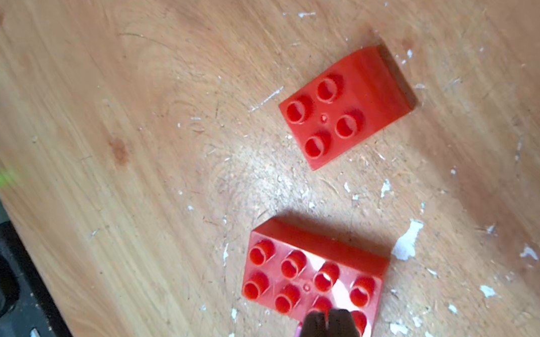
Can you tell how far the spot at column 282, row 232 is from the camera? Answer in a sentence.

From where the picture was taken, the spot at column 282, row 232 is about 6.6 inches away.

depth from camera for the spot at column 137, row 303
Answer in a sentence.

The camera sees the spot at column 137, row 303 at a depth of 9.4 inches.

How far away does the spot at column 107, row 285 sit from the point where this was shot? Answer in a sentence.

The spot at column 107, row 285 is at a depth of 9.8 inches.

Can you tell how far the spot at column 165, row 53 is from the camera? Answer in a sentence.

The camera is separated from the spot at column 165, row 53 by 7.9 inches.

Need depth of the spot at column 290, row 289 from the camera. Answer in a sentence.

Along the camera's viewing axis, the spot at column 290, row 289 is 6.2 inches out.

Does the spot at column 192, row 315 sit beyond the 10 inches mark from the camera? True or false?

False

what is distance of the spot at column 259, row 275 to the camera
Answer in a sentence.

The z-distance from the camera to the spot at column 259, row 275 is 6.5 inches.

